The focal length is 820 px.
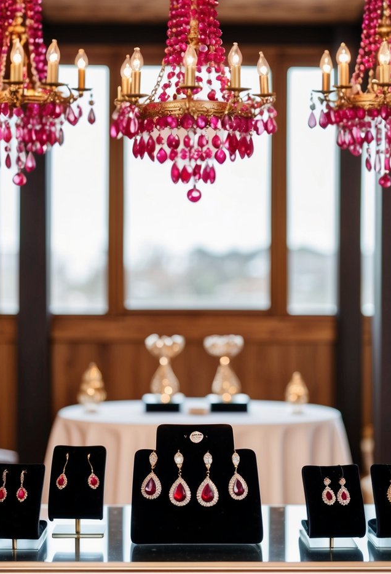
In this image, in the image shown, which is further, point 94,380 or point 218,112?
point 94,380

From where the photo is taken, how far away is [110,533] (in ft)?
7.32

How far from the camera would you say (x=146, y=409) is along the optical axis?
4.26m

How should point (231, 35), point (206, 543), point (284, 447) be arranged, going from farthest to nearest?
point (231, 35) > point (284, 447) > point (206, 543)

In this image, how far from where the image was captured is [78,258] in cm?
581

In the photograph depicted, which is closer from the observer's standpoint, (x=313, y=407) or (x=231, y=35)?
(x=313, y=407)

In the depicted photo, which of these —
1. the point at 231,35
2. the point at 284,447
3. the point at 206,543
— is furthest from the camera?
the point at 231,35

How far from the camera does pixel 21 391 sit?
4932mm

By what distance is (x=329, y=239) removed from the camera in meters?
5.80

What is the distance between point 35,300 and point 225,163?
1.66 meters

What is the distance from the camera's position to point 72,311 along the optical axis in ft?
18.8

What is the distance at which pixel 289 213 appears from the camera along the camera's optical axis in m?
5.78

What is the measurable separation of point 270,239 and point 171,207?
0.73 m

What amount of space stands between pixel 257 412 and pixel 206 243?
6.19 feet

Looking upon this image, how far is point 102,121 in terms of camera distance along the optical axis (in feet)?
18.7

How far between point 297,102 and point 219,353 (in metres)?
2.16

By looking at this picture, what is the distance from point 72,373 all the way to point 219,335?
1.04 metres

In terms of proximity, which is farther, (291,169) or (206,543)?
(291,169)

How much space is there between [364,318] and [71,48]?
2762 mm

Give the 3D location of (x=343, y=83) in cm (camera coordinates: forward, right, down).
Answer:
(236, 43, -59)

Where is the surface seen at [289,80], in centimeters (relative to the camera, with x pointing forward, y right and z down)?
(575, 66, -145)

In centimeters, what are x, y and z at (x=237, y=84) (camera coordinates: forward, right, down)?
(213, 11, -53)

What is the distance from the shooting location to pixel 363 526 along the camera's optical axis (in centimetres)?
208
